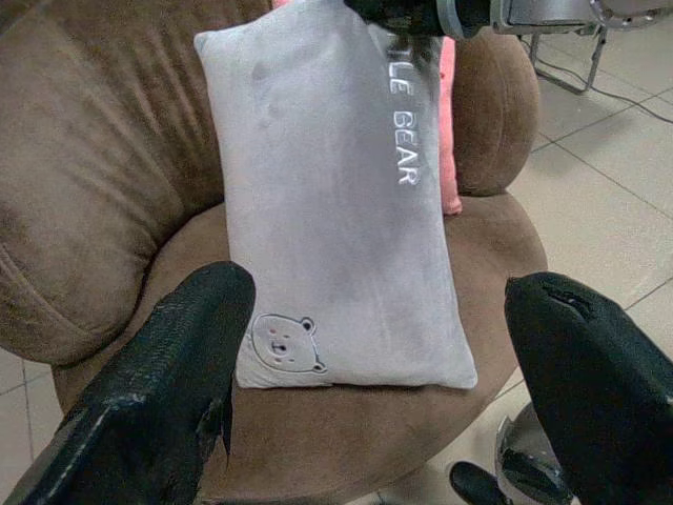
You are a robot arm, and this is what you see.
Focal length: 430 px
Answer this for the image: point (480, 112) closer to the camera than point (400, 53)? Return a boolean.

False

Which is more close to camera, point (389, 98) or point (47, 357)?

Point (389, 98)

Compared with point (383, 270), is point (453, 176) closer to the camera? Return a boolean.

False

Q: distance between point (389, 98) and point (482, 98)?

350 millimetres

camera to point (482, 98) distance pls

683 millimetres

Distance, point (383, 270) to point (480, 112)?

396 millimetres

